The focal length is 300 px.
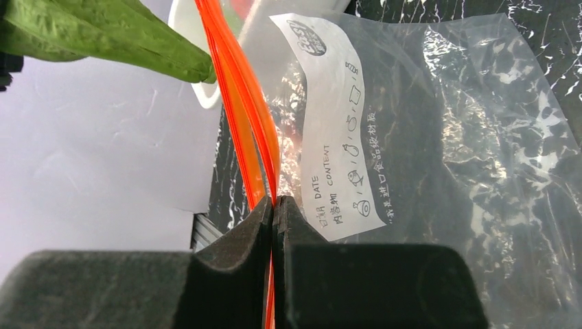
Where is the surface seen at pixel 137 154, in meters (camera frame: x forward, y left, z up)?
(0.656, 0.341, 0.029)

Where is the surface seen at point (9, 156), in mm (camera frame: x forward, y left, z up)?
(528, 506, 20)

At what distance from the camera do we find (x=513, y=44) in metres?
0.265

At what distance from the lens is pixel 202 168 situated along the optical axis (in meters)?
0.754

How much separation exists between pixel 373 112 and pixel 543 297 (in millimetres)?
221

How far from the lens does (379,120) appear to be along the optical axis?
0.323 m

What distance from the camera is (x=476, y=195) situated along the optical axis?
0.932 ft

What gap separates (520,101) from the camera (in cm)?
26.1

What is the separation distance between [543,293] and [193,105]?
0.688 m

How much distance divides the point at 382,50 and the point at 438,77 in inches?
2.87

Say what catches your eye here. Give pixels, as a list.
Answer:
- red-orange zipper (239,103)
- clear zip-top bag (446,137)

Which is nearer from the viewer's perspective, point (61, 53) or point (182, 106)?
point (61, 53)

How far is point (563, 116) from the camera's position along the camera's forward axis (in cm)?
23.6

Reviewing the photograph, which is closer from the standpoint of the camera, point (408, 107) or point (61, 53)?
point (61, 53)

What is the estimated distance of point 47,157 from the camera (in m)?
0.561

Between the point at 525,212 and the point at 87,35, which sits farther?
the point at 525,212

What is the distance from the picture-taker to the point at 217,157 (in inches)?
27.88

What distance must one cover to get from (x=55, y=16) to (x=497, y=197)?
395mm
